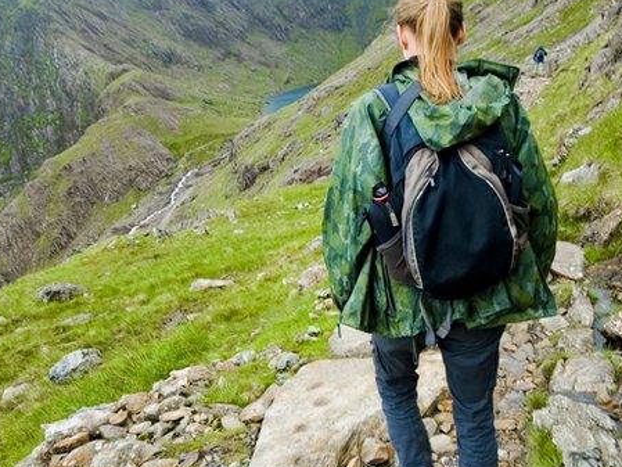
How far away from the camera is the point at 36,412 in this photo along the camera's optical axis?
11.7 metres

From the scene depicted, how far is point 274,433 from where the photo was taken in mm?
7113

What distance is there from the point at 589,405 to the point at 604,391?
317mm

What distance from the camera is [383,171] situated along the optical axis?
438cm

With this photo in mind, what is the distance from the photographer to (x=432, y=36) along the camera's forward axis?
4267 mm

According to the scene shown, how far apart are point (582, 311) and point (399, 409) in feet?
13.9

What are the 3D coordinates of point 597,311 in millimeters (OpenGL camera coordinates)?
(4119, -1106, -7865)

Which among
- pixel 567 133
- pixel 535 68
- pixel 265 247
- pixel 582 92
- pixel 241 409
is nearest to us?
pixel 241 409

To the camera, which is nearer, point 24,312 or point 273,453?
point 273,453

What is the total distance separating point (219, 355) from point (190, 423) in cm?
309

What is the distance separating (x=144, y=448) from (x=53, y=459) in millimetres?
1316

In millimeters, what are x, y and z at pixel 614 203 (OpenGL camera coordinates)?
(5627, 568, -10096)

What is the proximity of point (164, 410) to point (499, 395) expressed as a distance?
4855mm

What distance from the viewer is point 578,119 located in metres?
16.9

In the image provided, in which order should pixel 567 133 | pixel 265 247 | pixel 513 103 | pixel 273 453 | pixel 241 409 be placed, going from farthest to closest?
pixel 265 247
pixel 567 133
pixel 241 409
pixel 273 453
pixel 513 103

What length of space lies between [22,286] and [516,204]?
96.8 feet

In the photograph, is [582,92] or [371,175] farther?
[582,92]

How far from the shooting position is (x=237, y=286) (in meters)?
18.8

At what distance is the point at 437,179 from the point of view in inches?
159

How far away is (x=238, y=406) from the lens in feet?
27.6

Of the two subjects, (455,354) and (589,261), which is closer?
(455,354)

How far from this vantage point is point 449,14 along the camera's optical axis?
170 inches

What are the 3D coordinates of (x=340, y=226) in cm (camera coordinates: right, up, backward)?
(26, 6, -483)
